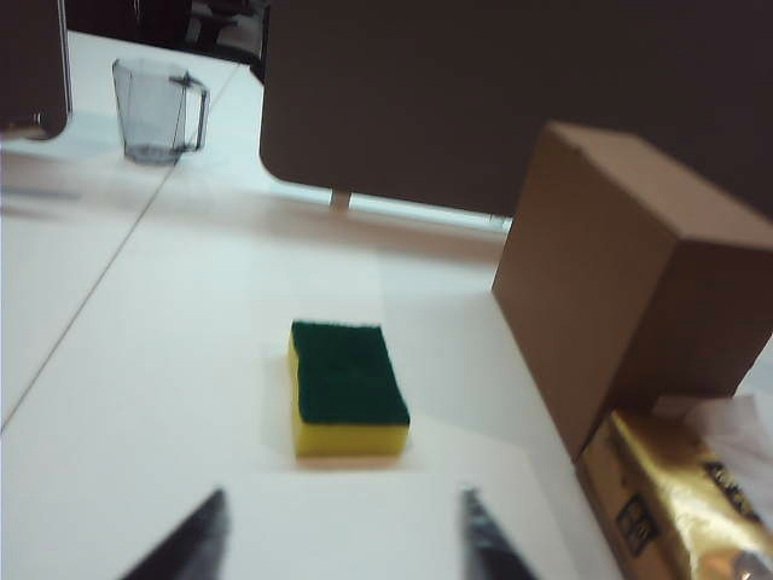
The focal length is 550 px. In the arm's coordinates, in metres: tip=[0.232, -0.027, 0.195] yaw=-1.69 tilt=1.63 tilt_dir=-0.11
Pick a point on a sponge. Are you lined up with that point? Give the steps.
Sponge: at (350, 411)
Spot straight below the gripper: below the image
Offset right in the image ≈ 0.003 m
Offset up in the image ≈ 0.205 m
Image right, in the arm's axes = (cos(yaw), sin(yaw)) = (cos(-1.69), sin(-1.69)) = (-0.119, -0.993)
Image up, in the arm's axes = (-sin(yaw), cos(yaw)) = (0.993, -0.119)
Move = offset right × image right + offset up × image up = 0.003 × (-0.119, -0.993) + 0.205 × (0.993, -0.119) = (0.203, -0.027) m
Goal = tip + move = (0.232, -0.027) + (0.203, -0.027) = (0.435, -0.054) m
Length of the move = √(0.203² + (-0.027)²) = 0.205 m
Lined up (within 0.02 m)? 0.205 ≥ 0.02, so no
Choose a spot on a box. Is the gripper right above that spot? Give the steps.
Box: at (632, 289)
Spot straight below the gripper: below the image
Offset right in the image ≈ 0.160 m
Offset up in the image ≈ 0.236 m
Image right, in the arm's axes = (cos(yaw), sin(yaw)) = (cos(-1.69), sin(-1.69)) = (-0.119, -0.993)
Image up, in the arm's axes = (-sin(yaw), cos(yaw)) = (0.993, -0.119)
Move = offset right × image right + offset up × image up = 0.160 × (-0.119, -0.993) + 0.236 × (0.993, -0.119) = (0.215, -0.187) m
Goal = tip + move = (0.232, -0.027) + (0.215, -0.187) = (0.447, -0.214) m
Length of the move = √(0.215² + (-0.187)²) = 0.285 m
Lined up (within 0.02 m)? 0.285 ≥ 0.02, so no
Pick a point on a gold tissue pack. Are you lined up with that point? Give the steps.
Gold tissue pack: at (674, 514)
Spot straight below the gripper: below the image
Offset right in the image ≈ 0.179 m
Offset up in the image ≈ 0.143 m
Image right, in the arm's axes = (cos(yaw), sin(yaw)) = (cos(-1.69), sin(-1.69)) = (-0.119, -0.993)
Image up, in the arm's axes = (-sin(yaw), cos(yaw)) = (0.993, -0.119)
Move = offset right × image right + offset up × image up = 0.179 × (-0.119, -0.993) + 0.143 × (0.993, -0.119) = (0.121, -0.195) m
Goal = tip + move = (0.232, -0.027) + (0.121, -0.195) = (0.353, -0.222) m
Length of the move = √(0.121² + (-0.195)²) = 0.229 m
Lined up (within 0.02 m)? 0.229 ≥ 0.02, so no
